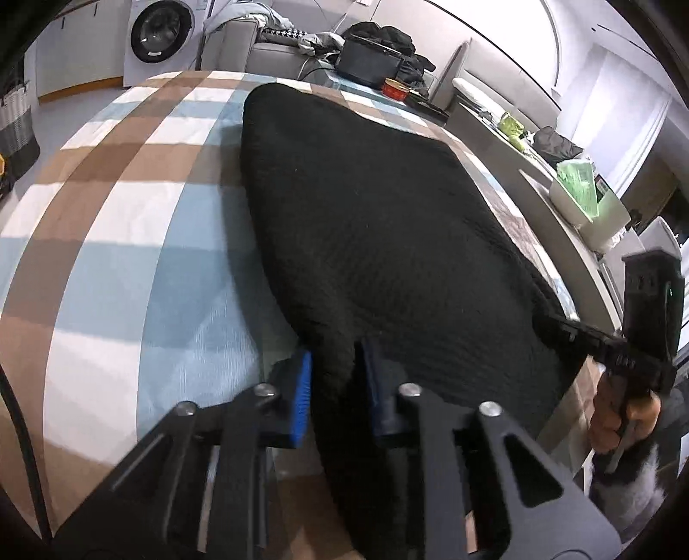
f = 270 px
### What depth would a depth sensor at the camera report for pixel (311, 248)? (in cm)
15.2 cm

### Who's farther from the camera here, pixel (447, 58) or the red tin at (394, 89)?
pixel (447, 58)

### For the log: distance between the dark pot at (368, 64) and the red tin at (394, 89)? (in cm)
18.9 cm

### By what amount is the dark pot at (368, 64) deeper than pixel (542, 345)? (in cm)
84.1 cm

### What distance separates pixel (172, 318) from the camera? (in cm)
13.3 cm

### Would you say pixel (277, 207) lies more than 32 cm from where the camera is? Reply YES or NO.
NO

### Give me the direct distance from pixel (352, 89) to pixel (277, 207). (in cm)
120.1 cm

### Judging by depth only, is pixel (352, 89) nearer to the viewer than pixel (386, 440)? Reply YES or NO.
NO

